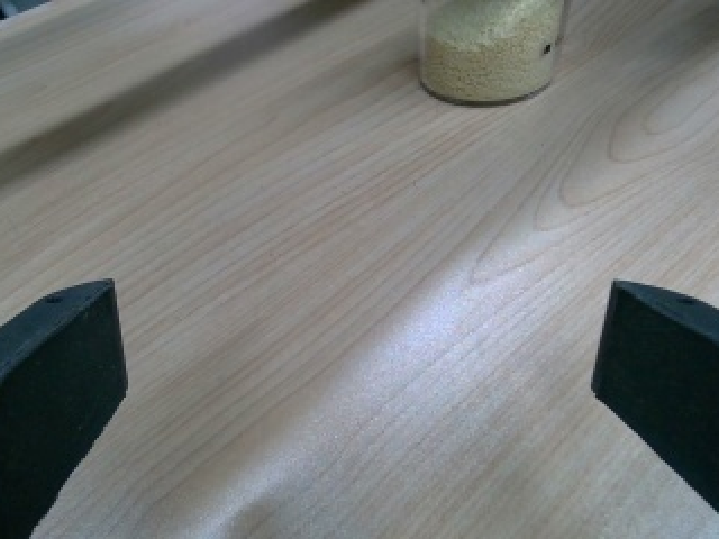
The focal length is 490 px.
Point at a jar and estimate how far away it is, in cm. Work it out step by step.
Location: (488, 39)
Opposite edges: (421, 52), (556, 52)
Apparent size = 556 - 421 = 135 px
Actual size ~ 5.3 cm
Distance from the camera = focal length * actual size / apparent size = 490 * 5.3 / 135 = 19.2 cm
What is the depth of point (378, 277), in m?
0.152
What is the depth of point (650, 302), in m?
0.070
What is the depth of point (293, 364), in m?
0.136
